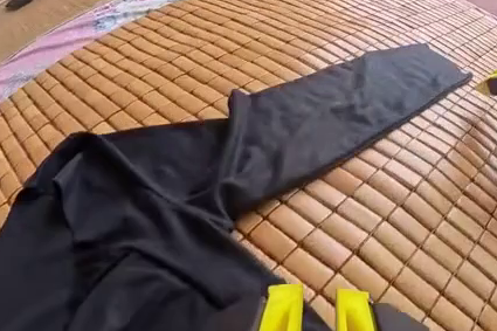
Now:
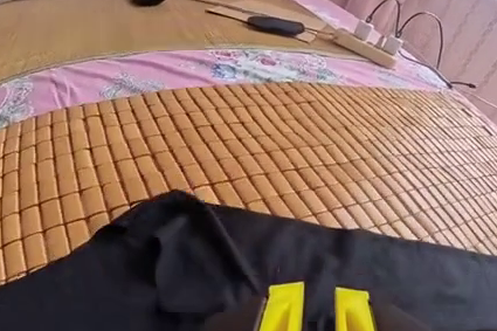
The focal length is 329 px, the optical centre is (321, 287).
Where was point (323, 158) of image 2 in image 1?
[213, 53]
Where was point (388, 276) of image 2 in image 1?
[299, 131]
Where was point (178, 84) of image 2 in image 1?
[63, 54]
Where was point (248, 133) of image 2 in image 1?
[134, 63]
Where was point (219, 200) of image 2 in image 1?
[114, 129]
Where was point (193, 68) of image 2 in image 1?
[75, 34]
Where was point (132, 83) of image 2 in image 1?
[24, 74]
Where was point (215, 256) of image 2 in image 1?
[116, 176]
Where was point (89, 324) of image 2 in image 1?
[26, 283]
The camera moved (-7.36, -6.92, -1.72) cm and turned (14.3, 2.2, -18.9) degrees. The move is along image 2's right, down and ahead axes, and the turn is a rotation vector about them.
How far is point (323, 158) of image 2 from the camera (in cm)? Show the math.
In image 1: (213, 53)
Lens distortion: too large to triangulate
Depth by eye ≈ 46.6 cm
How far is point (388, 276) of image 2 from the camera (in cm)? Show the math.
In image 1: (299, 131)
Lens distortion: too large to triangulate
Depth by eye ≈ 37.5 cm
